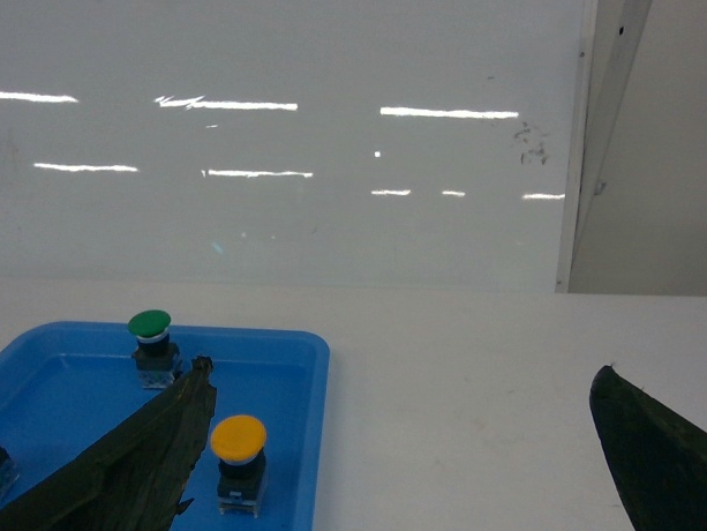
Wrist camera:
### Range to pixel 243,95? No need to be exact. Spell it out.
twenty-four inches

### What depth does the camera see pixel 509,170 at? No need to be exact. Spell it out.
twenty-six inches

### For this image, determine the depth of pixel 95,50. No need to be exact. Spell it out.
twenty-four inches

